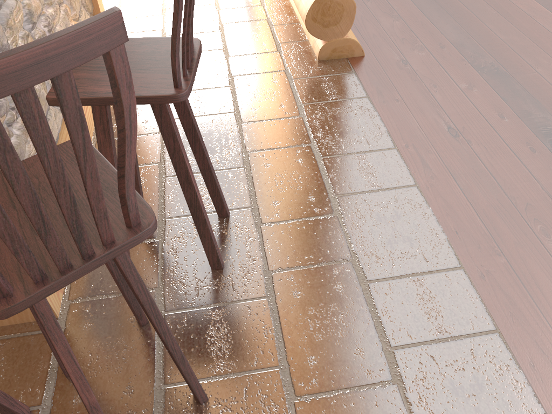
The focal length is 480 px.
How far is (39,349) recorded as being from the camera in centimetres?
178

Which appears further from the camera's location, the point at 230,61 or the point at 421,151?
the point at 230,61

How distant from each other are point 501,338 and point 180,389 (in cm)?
117

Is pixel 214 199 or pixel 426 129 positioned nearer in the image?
pixel 214 199

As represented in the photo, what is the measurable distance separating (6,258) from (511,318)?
5.56 ft

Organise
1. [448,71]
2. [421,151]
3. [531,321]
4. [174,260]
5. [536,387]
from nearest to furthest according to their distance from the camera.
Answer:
[536,387]
[531,321]
[174,260]
[421,151]
[448,71]

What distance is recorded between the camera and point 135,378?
168 centimetres

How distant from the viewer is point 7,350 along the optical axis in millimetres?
1777

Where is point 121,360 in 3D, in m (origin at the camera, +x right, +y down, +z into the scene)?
(-0.56, 0.56, 1.73)

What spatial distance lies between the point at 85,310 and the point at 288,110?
1605 mm

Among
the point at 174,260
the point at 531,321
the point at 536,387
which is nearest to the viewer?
the point at 536,387

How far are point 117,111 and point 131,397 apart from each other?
1190 millimetres

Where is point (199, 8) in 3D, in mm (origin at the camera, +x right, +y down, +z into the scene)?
(-634, -1634, 3944)

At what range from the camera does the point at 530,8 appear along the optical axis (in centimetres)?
376

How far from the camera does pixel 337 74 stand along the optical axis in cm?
313

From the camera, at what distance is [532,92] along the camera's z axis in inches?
114

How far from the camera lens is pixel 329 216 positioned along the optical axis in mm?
2215

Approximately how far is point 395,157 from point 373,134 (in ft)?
0.73

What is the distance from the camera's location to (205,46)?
137 inches

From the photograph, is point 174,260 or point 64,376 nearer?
point 64,376

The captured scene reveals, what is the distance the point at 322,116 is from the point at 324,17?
2.40 ft

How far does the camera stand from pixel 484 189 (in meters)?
2.31

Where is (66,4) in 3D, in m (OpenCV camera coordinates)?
(-1.22, -1.19, 2.79)
